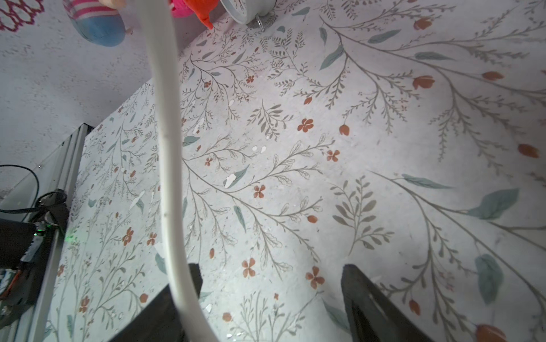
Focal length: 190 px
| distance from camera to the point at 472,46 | 6.4 inches |
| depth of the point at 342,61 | 8.6 inches |
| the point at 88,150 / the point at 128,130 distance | 5.1 inches |
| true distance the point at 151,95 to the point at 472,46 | 19.5 inches |
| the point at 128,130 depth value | 14.9 inches |
